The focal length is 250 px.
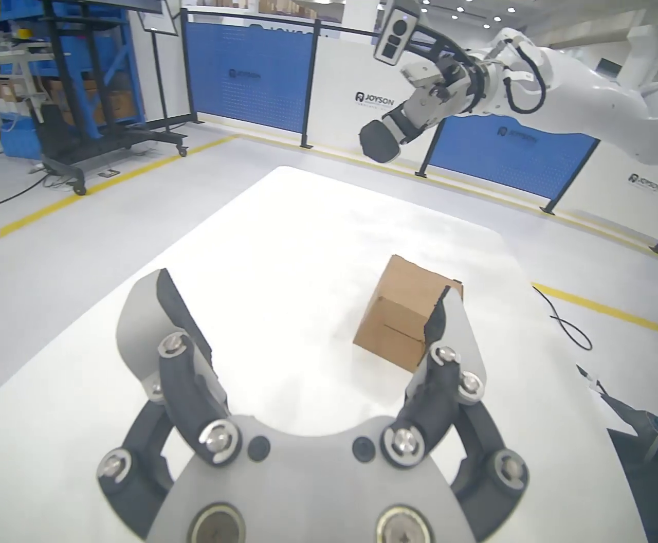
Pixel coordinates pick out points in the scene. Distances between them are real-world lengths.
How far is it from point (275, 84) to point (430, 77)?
315.2cm

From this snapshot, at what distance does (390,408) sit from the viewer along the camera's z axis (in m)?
0.232

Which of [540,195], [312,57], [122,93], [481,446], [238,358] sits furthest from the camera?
[540,195]

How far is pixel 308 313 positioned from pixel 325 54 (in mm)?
3098

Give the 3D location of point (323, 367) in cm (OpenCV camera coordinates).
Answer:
(0.9, 9.4, 25.1)

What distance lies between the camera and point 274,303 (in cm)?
30.4

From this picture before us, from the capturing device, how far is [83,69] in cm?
161.7

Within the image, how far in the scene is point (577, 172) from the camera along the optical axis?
7.886 ft

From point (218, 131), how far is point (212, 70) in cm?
65.6

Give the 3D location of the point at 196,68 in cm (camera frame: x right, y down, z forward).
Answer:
(-140.3, -247.8, 277.9)

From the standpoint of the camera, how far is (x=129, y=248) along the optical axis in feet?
4.001

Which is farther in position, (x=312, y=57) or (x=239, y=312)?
(x=312, y=57)

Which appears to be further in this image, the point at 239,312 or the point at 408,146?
the point at 408,146

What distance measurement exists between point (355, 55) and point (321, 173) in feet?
3.942

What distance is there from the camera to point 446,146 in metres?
2.661

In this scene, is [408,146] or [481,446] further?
[408,146]

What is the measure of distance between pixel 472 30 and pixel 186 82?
492.7 centimetres

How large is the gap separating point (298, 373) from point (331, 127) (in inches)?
125.05

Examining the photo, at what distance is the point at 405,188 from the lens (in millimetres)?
2499

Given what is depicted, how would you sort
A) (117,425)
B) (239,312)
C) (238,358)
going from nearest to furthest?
(117,425) → (238,358) → (239,312)

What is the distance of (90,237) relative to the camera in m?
1.235

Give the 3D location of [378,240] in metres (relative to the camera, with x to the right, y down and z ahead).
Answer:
(0.120, -0.067, 0.465)

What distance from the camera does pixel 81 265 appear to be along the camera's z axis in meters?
1.087
